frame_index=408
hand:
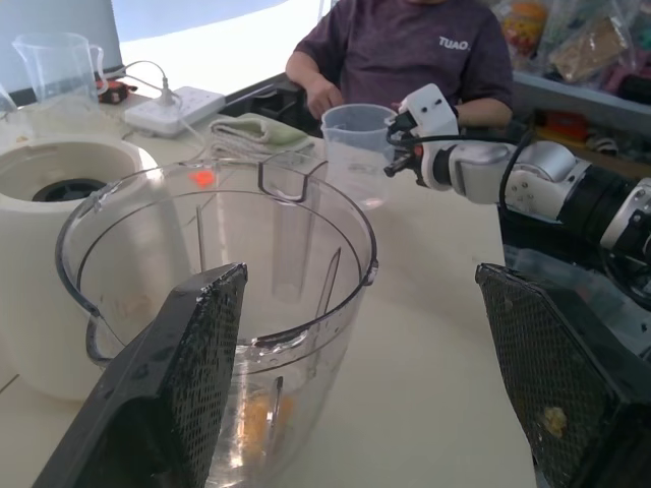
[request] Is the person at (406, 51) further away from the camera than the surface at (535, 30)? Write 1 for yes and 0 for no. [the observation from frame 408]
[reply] 0
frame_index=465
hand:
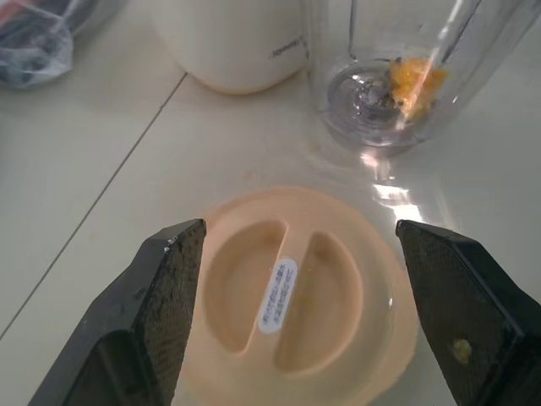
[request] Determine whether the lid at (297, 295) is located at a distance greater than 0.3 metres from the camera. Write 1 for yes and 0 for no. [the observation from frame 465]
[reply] 0
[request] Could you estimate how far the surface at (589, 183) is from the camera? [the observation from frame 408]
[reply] Estimated at 0.337 metres.
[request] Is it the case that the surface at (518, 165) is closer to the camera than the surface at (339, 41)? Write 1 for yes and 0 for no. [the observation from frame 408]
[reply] 1
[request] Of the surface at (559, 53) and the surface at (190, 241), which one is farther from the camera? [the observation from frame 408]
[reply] The surface at (559, 53) lies farther out.
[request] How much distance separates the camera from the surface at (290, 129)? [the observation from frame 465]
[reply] Approximately 0.255 metres.
